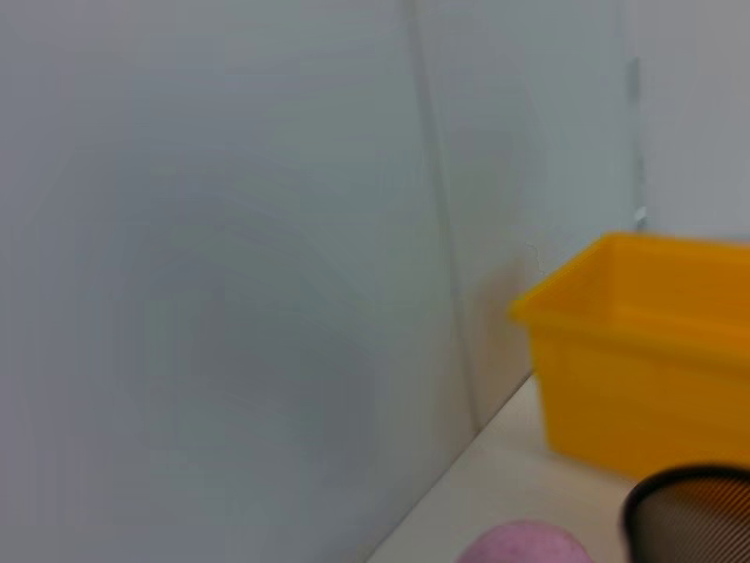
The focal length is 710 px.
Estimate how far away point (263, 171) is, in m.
0.338
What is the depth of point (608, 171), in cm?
73.1
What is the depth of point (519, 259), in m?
0.575
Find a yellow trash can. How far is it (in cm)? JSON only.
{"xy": [646, 363], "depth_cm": 40.6}
